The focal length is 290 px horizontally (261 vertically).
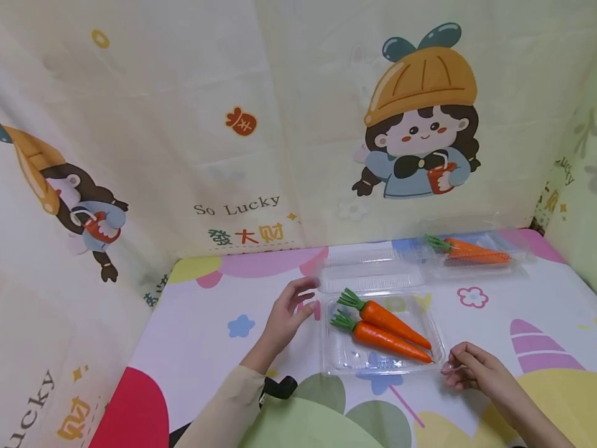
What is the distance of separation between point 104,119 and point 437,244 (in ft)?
2.423

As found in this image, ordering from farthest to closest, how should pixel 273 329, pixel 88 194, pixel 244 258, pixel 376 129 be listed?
1. pixel 244 258
2. pixel 88 194
3. pixel 376 129
4. pixel 273 329

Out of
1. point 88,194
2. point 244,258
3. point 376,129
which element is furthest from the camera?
point 244,258

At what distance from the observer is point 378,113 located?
1.808ft

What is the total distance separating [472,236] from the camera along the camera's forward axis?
0.720 metres

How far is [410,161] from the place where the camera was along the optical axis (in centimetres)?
61.9

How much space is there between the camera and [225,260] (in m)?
0.820

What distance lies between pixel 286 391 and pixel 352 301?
0.207 m

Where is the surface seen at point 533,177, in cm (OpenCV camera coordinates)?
(54.4, -12.0, 63.0)

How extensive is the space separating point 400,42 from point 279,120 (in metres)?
0.257

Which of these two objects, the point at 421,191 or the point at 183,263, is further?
the point at 183,263

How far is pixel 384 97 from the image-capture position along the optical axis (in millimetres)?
531

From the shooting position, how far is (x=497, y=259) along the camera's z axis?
2.078ft

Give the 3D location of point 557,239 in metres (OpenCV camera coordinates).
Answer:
(0.614, 0.041, 0.641)

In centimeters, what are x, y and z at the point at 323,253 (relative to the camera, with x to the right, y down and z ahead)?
(6.6, 8.7, 76.6)

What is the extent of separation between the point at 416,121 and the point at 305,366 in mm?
576

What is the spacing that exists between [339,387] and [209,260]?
1.646 ft

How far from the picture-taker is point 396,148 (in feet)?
1.959

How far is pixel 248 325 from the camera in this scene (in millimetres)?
654

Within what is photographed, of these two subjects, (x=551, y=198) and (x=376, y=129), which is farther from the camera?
(x=551, y=198)

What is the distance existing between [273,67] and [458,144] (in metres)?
0.412

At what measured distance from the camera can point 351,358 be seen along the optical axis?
21.85 inches
